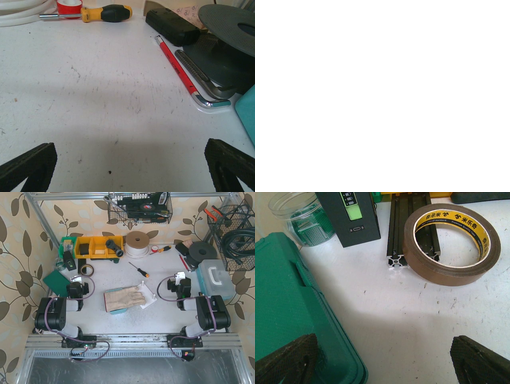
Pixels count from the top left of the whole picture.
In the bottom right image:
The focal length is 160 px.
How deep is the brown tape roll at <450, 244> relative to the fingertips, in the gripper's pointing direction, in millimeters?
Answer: 129 millimeters.
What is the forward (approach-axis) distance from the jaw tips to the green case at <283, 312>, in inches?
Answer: 1.5 inches.
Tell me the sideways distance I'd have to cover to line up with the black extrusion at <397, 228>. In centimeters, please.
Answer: 1.4 centimeters to the right.
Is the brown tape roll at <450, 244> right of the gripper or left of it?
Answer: Right.
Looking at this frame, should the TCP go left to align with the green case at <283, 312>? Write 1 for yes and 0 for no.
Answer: 1
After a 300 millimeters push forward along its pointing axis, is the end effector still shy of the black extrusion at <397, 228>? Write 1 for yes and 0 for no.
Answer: 0
